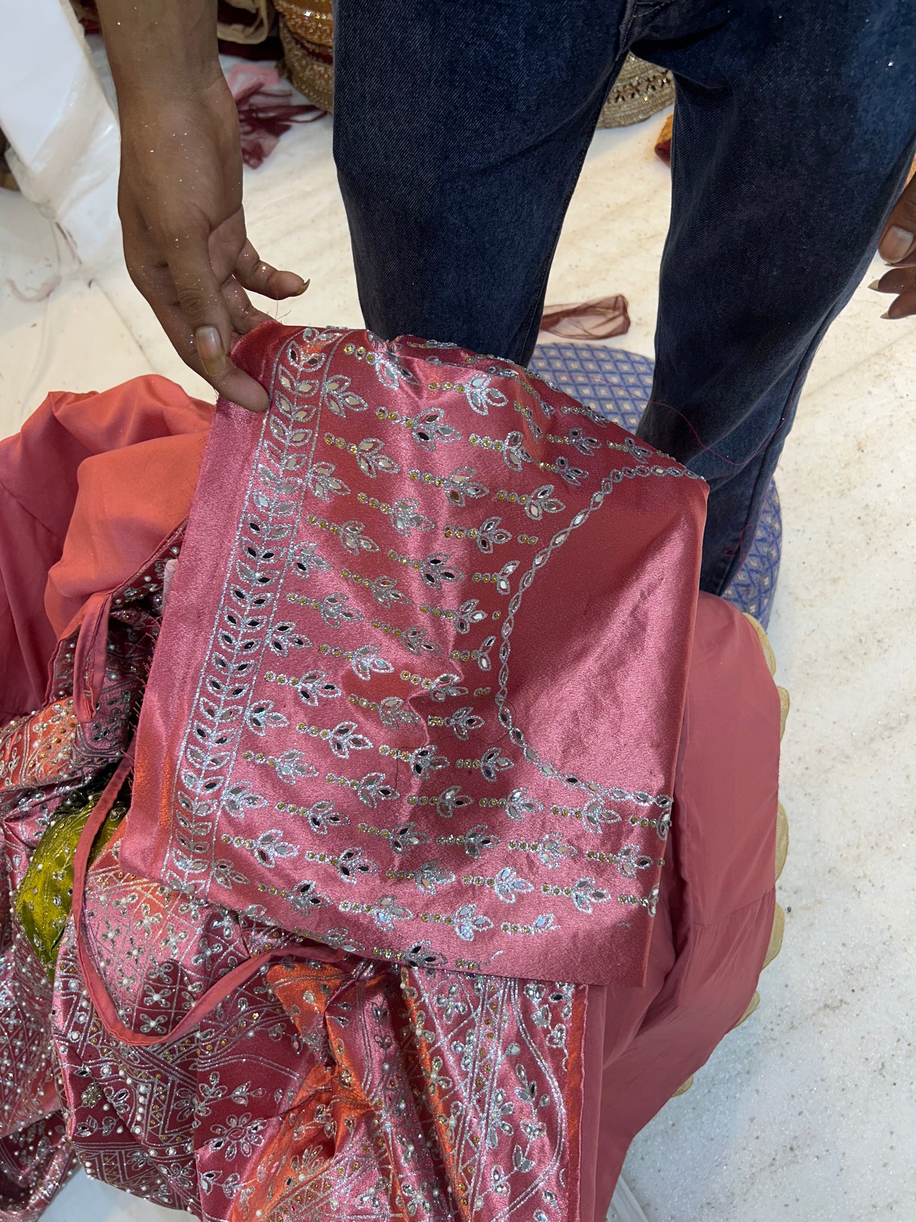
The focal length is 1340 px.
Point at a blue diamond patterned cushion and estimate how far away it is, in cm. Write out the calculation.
Location: (627, 404)
Endpoints: (568, 344), (776, 581)
Apparent size = √((776 − 568)² + (581 − 344)²) = 315 px
Real size ≈ 29.1 cm
Distance from the camera = focal length × real size ÷ apparent size = 1340 × 29.1 ÷ 315 = 123.8 cm
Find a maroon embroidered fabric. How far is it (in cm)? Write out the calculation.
Location: (425, 666)
Endpoints: (400, 344), (445, 964)
Apparent size = √((445 − 400)² + (964 − 344)²) = 622 px
Real size ≈ 34.4 cm
Distance from the camera = focal length × real size ÷ apparent size = 1340 × 34.4 ÷ 622 = 74.1 cm
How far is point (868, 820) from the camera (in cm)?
112.7
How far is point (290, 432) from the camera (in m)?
0.733
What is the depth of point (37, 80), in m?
1.354
